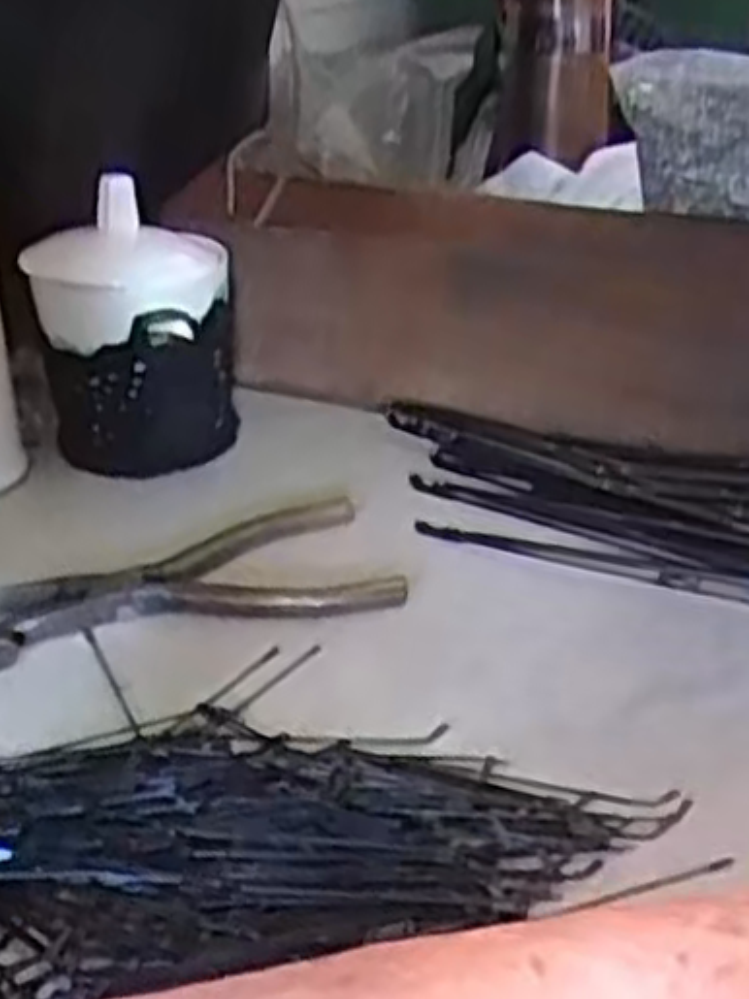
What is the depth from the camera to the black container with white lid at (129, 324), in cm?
60.9
